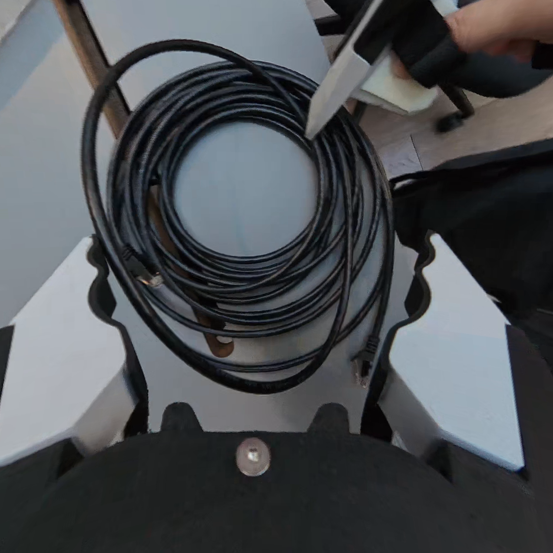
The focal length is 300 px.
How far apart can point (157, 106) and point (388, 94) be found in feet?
0.526

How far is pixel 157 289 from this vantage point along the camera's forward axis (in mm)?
239

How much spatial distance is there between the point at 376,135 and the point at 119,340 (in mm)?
1065

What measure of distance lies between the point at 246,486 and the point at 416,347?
0.050 metres

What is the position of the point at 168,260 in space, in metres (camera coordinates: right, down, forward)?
(-0.085, -0.013, 0.229)

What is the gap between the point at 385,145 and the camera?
960mm

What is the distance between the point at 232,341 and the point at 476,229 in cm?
28.0

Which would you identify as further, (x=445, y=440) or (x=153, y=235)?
(x=153, y=235)

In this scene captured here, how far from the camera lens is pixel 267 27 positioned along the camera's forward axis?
0.699 ft

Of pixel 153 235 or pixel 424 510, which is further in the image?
pixel 153 235

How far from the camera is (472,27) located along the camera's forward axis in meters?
0.127

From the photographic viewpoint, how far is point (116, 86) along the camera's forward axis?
0.705ft

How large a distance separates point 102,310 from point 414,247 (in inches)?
15.55

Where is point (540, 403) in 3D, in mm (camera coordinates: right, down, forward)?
(54, 25, 67)

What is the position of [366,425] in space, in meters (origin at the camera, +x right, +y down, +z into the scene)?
(0.074, 0.122, 0.266)

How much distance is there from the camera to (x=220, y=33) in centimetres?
21.1

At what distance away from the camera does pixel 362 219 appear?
23.5 cm

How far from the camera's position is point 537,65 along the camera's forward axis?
16.0 centimetres

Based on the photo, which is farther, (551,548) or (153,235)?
(153,235)

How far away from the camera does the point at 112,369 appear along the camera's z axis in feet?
0.227

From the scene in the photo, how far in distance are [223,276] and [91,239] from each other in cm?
12.7
